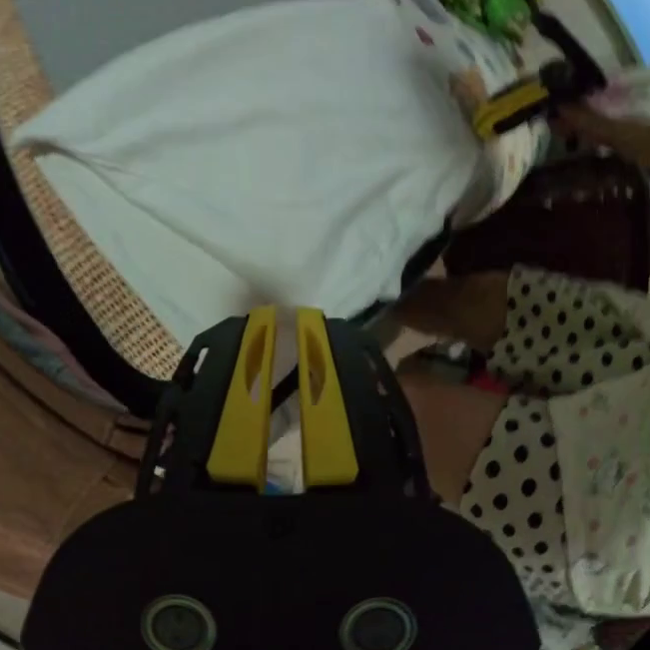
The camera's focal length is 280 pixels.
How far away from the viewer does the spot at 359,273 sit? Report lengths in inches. about 13.8 inches
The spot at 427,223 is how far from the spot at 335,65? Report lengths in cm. about 27.2 centimeters
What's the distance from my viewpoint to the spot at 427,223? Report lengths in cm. about 41.1 centimeters
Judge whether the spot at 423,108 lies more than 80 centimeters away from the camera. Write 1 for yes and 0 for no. 0
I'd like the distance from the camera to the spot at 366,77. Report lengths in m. about 0.309 meters
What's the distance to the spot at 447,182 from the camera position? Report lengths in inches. about 17.2 inches
